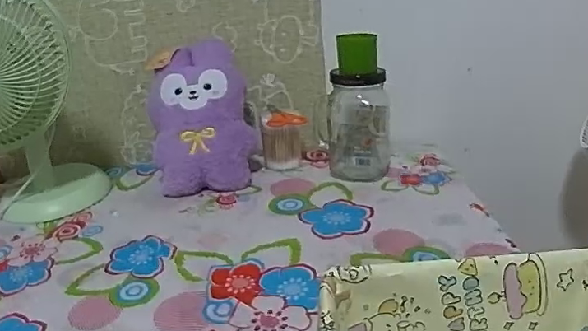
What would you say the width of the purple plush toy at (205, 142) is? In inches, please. 4.9 in
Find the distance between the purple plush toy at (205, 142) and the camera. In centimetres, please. 64.9 cm
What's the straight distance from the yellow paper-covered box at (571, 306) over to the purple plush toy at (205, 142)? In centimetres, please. 47.9 cm
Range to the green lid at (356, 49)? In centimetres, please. 60.4 cm
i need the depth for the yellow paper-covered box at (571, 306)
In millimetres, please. 299 mm
